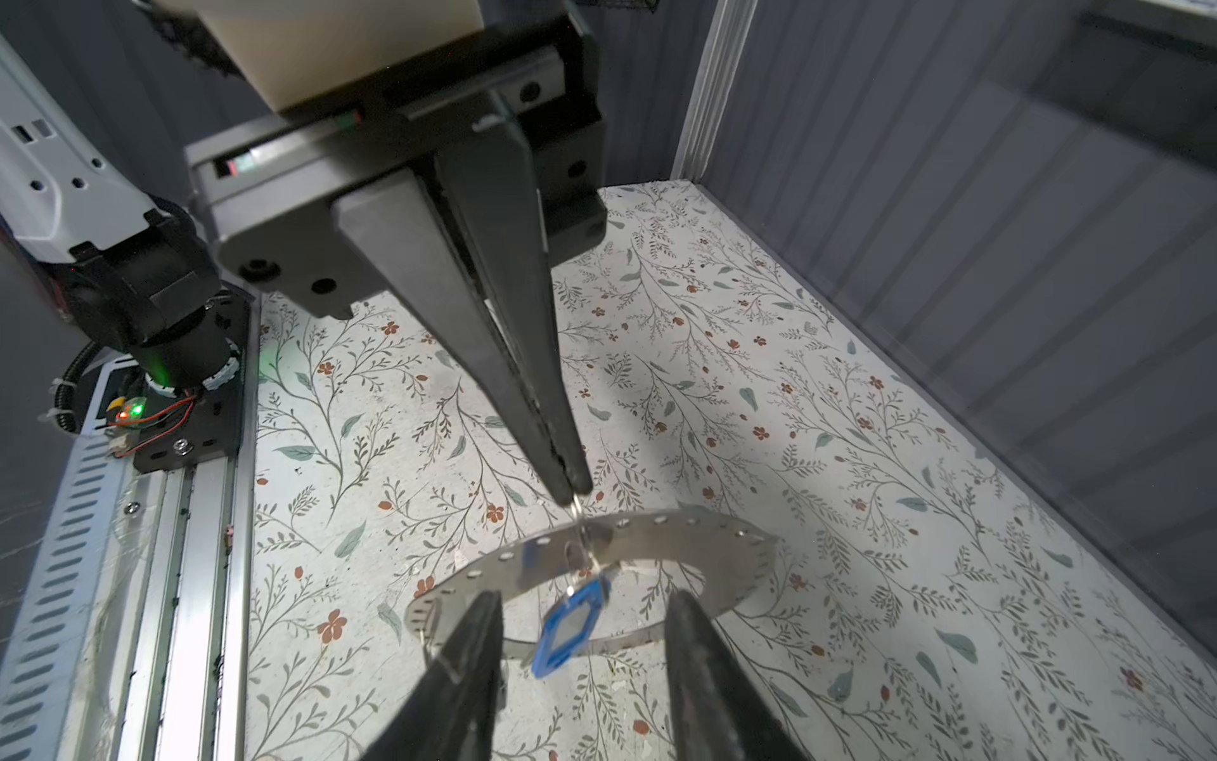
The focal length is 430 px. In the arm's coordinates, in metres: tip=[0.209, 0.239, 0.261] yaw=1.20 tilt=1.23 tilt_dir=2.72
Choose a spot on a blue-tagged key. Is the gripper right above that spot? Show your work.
Blue-tagged key: pixel (571, 626)
Where the gripper would land: (566, 647)
Offset right in the image ≈ 0.001 m
Offset up in the image ≈ 0.005 m
Image right, in the arm's axes = (cos(yaw), sin(yaw)) = (cos(1.20), sin(1.20)) = (0.362, 0.932)
Image up, in the arm's axes = (-sin(yaw), cos(yaw)) = (-0.932, 0.362)
Move = offset right · image right + offset up · image up = 0.001 · (0.362, 0.932) + 0.005 · (-0.932, 0.362) = (-0.004, 0.003) m
Target = tip + move = (0.209, 0.239) + (-0.004, 0.003) = (0.205, 0.242) m
Distance to move = √((-0.004)² + 0.003²) = 0.005 m
Lined up (within 0.02 m)? 0.005 < 0.02, so yes
